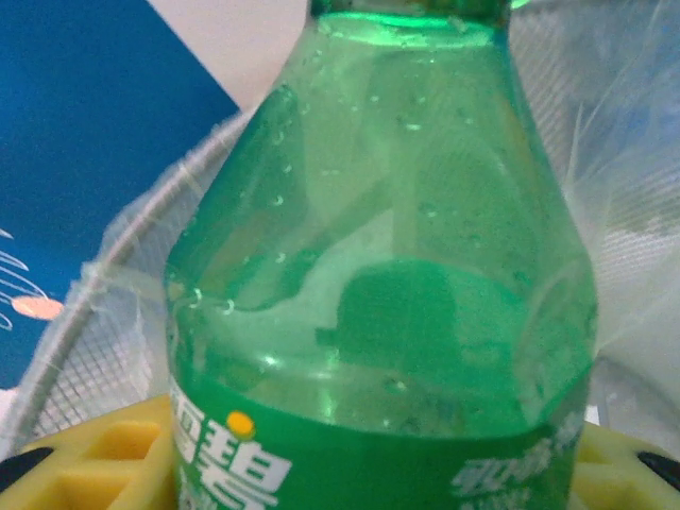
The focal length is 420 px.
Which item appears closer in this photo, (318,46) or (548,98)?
(318,46)

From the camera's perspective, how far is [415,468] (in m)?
0.04

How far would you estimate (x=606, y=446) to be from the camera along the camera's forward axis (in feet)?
0.21

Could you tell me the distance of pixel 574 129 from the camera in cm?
14.2

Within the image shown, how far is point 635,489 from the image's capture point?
0.06 metres

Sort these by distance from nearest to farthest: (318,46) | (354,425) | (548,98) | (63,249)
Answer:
(354,425) < (318,46) < (548,98) < (63,249)

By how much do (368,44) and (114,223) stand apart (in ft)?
0.60

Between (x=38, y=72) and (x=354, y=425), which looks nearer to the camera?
(x=354, y=425)

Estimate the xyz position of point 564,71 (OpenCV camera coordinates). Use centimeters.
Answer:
(7.1, -5.7, 12.9)

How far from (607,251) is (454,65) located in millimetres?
130

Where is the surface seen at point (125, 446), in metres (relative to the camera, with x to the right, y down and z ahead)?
(-0.037, 0.033, 0.072)

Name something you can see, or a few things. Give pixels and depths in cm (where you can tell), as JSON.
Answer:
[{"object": "bin", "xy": [95, 276], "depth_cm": 15.0}, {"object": "held green bottle", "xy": [383, 320]}]

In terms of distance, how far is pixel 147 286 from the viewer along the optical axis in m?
0.16

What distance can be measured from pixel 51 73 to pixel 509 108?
0.16 metres

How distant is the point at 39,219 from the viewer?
8.62 inches

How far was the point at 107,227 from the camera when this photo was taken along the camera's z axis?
229mm

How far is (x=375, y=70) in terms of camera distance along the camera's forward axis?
104 mm

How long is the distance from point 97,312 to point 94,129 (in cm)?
8.0
